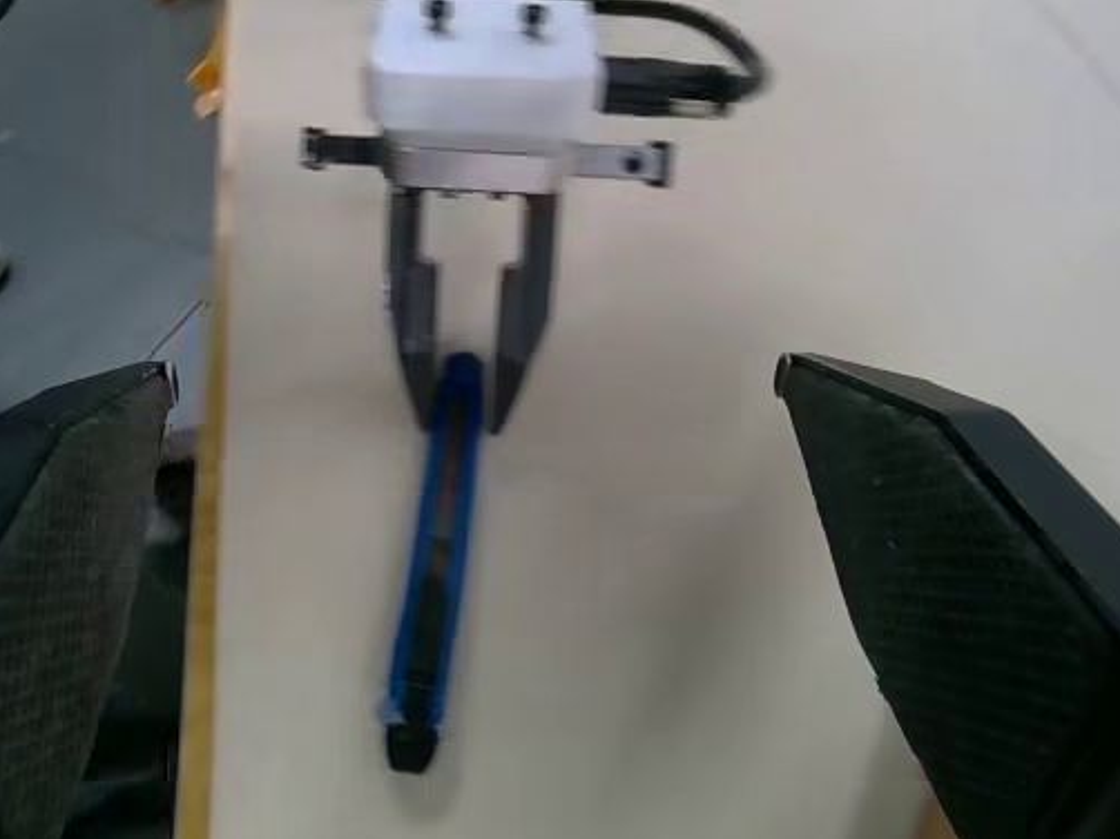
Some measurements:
A grasp on the whole cutter @ (433, 563) requires a jaw opening of about 1.5 cm.
The length of the whole cutter @ (433, 563) is about 11.6 cm.
The whole cutter @ (433, 563) lies at roughly 23.4 cm from the camera.
